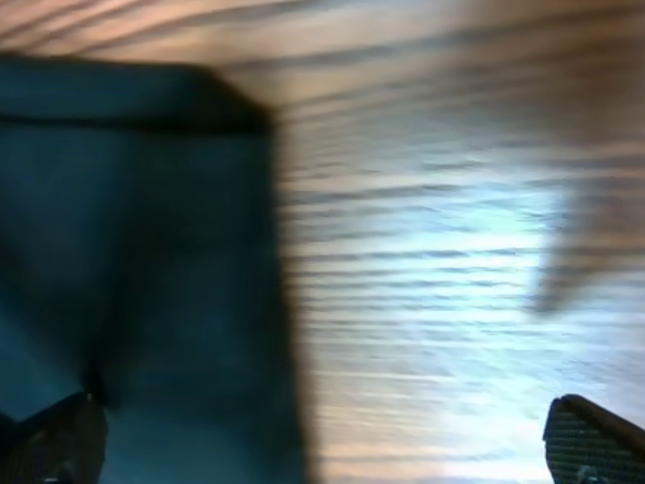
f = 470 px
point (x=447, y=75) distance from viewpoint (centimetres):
8.5
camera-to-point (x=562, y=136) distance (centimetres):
8.6
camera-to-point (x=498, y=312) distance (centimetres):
11.2
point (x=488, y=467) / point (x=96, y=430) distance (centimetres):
11.5
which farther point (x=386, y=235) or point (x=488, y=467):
point (x=488, y=467)
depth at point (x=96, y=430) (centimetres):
9.2
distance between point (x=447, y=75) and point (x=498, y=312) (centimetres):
5.7
